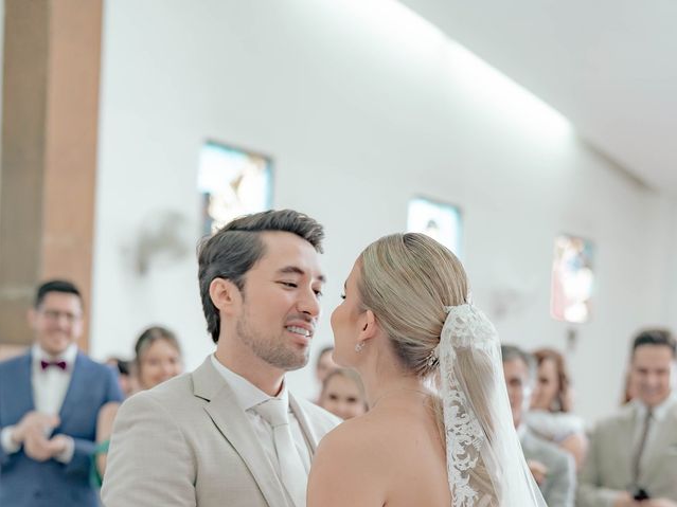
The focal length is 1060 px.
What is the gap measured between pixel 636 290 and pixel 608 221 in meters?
2.11

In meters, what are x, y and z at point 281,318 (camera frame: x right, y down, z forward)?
(-0.13, 0.15, 2.49)

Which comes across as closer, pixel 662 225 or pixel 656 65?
pixel 656 65

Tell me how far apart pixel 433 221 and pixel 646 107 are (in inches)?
149

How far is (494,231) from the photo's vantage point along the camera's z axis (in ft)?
46.2

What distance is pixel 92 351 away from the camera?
25.6 ft

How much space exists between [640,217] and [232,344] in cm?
1820

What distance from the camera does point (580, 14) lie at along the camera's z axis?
1034 cm

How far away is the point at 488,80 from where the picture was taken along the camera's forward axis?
1385cm

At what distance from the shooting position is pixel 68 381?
16.3ft

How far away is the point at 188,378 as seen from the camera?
2500mm

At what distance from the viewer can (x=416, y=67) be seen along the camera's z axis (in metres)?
12.2

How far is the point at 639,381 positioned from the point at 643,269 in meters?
15.6

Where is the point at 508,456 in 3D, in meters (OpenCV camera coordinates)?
(0.36, 0.43, 2.27)

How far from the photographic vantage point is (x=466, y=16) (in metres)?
11.1

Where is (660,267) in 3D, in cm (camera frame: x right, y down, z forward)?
(616, 26, 2036)

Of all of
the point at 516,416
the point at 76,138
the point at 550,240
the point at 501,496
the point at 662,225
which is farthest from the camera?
the point at 662,225

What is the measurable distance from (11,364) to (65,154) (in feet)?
9.84

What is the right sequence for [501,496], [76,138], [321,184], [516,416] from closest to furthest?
[501,496], [516,416], [76,138], [321,184]

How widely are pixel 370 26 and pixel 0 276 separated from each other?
530cm

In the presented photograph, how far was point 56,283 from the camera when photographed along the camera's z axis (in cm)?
516

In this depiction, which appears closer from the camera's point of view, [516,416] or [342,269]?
[516,416]

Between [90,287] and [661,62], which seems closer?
[90,287]
